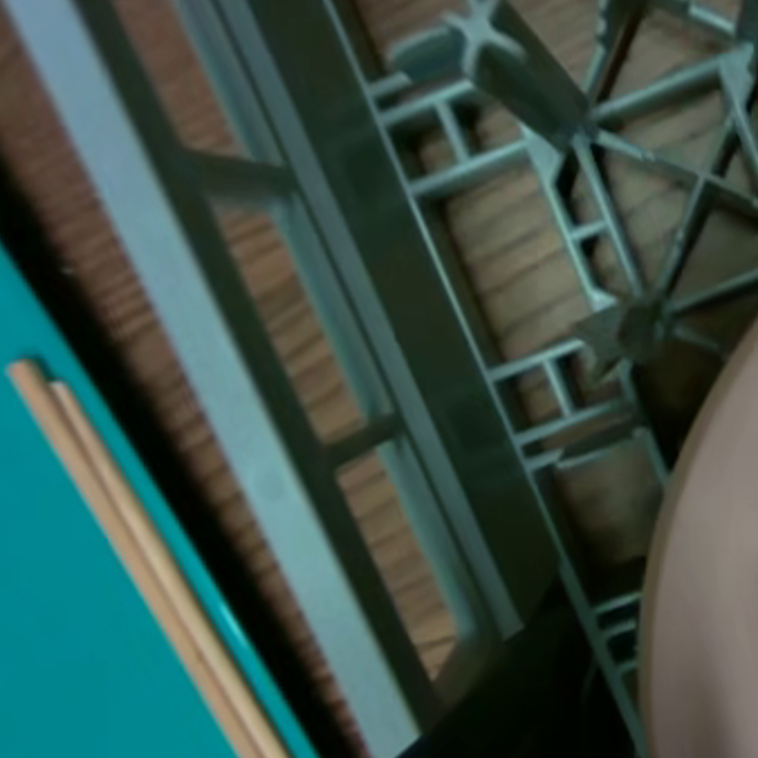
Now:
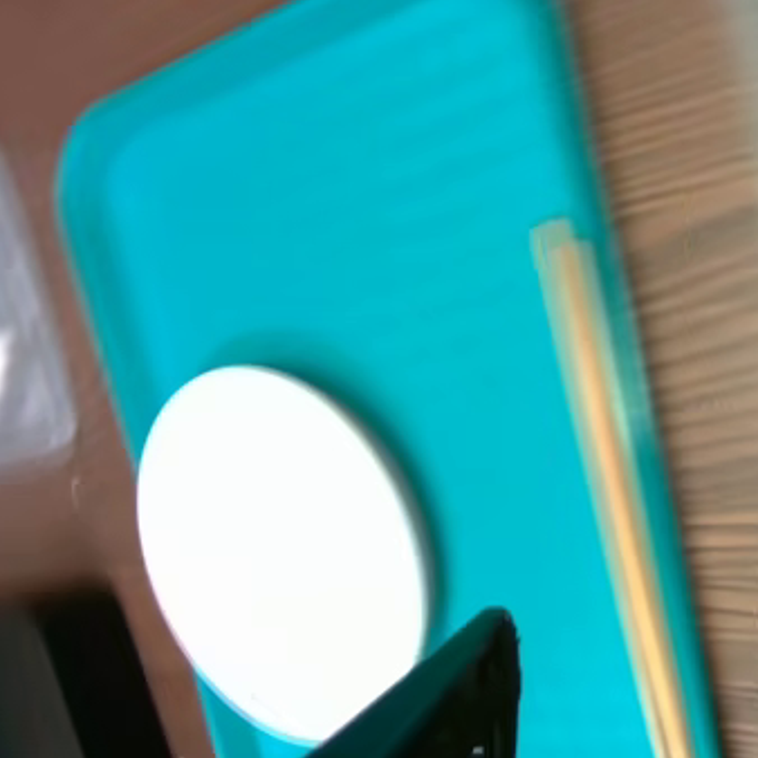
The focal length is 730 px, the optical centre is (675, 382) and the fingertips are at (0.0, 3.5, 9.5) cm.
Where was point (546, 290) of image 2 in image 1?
[47, 434]
